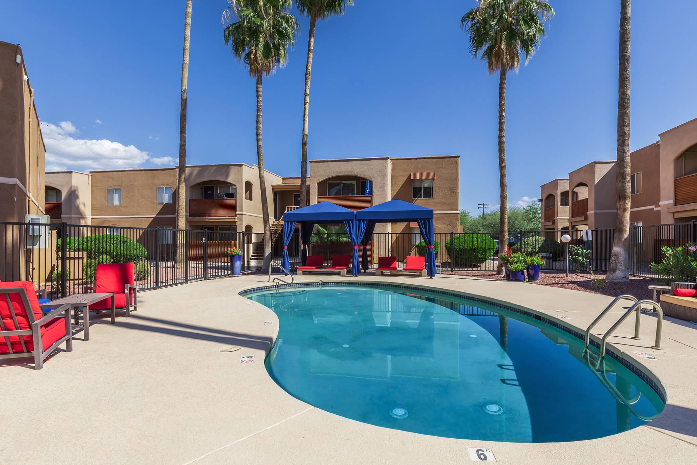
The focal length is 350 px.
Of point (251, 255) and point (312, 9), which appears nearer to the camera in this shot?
point (312, 9)

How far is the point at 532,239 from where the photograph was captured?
2425 cm

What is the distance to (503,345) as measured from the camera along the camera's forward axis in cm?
642

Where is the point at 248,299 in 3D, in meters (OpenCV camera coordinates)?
(-2.65, 1.76, 9.02)

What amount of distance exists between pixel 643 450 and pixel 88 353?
19.6 feet

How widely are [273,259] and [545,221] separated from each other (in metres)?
28.4

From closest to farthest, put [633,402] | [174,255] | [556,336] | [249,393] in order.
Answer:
1. [249,393]
2. [633,402]
3. [556,336]
4. [174,255]

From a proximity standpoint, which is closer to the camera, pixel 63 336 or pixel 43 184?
pixel 63 336

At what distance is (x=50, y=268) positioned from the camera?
1235cm

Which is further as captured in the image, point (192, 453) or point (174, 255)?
point (174, 255)

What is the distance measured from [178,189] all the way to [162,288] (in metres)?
6.52

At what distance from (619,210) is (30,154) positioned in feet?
66.7

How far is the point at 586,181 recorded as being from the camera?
26.1 m

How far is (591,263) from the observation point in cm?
1992

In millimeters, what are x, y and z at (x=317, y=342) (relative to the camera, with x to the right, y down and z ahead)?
(-588, 2040, 6411)

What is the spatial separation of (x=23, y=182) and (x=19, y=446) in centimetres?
1171

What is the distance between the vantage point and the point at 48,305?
4723 mm

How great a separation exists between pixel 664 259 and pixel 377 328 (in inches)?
419

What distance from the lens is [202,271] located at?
16174 mm

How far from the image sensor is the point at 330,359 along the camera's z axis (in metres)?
5.54

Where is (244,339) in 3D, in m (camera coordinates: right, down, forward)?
(-1.62, 1.66, 5.29)

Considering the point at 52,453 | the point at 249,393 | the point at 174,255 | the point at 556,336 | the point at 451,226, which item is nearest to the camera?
the point at 52,453

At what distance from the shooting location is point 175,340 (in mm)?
5229
